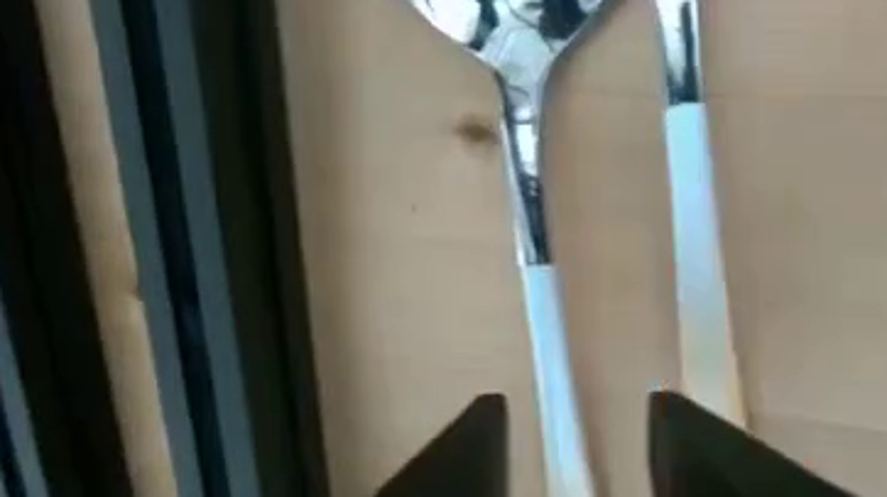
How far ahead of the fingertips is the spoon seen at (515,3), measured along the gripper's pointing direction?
about 27 millimeters

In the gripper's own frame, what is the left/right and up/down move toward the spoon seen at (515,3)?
left by 7 millimeters; up by 54 millimeters

